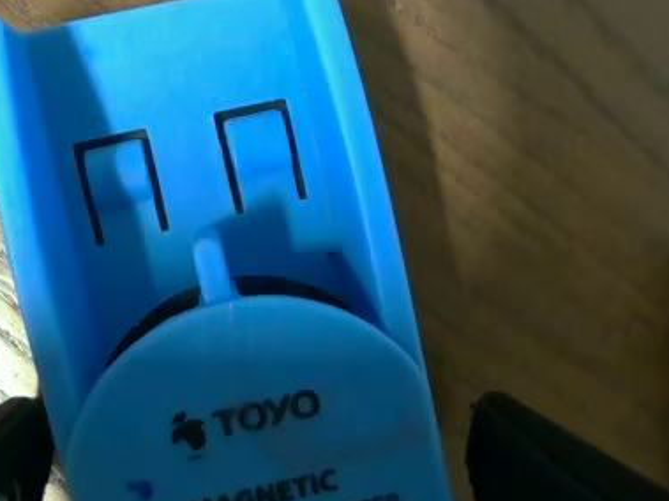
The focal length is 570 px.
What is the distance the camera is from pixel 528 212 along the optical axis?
0.11 metres

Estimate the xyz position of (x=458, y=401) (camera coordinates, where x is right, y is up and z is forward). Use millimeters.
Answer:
(22, -28, 112)

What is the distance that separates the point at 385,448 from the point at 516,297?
4.7 cm

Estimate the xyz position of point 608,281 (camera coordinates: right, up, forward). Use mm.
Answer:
(51, -6, 116)

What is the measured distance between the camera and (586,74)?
0.11 m

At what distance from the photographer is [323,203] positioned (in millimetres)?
88

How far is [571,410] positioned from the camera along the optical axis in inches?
4.61

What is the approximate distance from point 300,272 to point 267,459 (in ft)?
0.09

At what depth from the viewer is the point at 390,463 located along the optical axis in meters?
0.08

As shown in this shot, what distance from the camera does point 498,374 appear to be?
0.11 metres

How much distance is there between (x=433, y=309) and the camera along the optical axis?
0.11 meters

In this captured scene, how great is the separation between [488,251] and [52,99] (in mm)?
79

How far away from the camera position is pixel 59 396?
0.235ft

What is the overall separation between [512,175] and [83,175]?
75mm

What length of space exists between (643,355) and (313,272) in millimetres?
71

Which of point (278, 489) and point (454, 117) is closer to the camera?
point (278, 489)

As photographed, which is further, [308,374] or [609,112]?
[609,112]

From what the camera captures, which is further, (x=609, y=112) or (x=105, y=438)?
(x=609, y=112)

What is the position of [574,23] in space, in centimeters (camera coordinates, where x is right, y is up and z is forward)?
(4.3, 4.1, 10.9)

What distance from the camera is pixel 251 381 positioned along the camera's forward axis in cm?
7.2

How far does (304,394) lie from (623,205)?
0.247 feet
